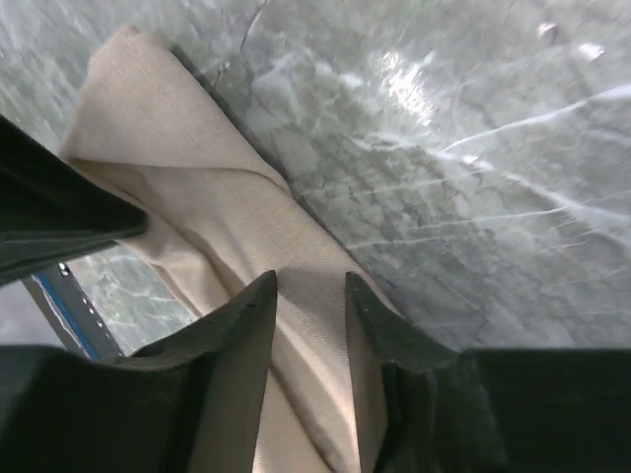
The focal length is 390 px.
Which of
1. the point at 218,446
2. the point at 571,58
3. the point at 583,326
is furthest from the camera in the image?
the point at 583,326

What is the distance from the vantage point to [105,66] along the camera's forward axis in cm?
16.3

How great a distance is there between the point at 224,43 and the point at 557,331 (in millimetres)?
154

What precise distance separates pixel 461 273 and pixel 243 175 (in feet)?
0.305

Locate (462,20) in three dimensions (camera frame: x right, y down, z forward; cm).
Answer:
(3.7, -5.7, 10.1)

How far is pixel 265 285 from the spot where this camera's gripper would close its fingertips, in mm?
25

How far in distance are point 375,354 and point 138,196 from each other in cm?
16.1

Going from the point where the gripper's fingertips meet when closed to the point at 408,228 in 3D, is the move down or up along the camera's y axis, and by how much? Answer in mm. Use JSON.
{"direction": "up", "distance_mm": 21}

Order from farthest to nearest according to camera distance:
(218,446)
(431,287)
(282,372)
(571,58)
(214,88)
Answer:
(282,372) > (214,88) > (431,287) > (571,58) > (218,446)

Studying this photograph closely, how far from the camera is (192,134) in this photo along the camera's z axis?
157 mm

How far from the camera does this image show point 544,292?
0.377 ft

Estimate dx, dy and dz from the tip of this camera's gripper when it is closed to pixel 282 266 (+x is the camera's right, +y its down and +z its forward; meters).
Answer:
(-0.012, -0.005, 0.013)

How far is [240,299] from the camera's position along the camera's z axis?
0.113m

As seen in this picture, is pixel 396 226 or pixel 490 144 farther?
pixel 396 226

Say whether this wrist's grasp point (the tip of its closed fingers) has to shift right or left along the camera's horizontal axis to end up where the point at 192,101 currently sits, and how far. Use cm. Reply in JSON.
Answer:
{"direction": "left", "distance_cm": 4.7}

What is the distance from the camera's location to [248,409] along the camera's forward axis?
9.3cm

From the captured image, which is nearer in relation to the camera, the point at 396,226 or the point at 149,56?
the point at 396,226

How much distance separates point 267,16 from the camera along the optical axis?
0.134 meters

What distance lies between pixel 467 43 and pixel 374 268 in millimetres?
80

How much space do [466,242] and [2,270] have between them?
164 millimetres

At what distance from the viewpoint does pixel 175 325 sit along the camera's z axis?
10.12 inches

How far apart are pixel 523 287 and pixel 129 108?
0.547 ft

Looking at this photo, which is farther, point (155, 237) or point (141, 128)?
point (155, 237)

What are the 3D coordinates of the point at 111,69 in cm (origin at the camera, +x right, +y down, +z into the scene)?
(-8.9, -7.0, 16.2)

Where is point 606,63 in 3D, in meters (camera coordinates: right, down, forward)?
(0.066, -0.039, 0.089)

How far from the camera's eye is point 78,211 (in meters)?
0.163

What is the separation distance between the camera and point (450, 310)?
0.135 m
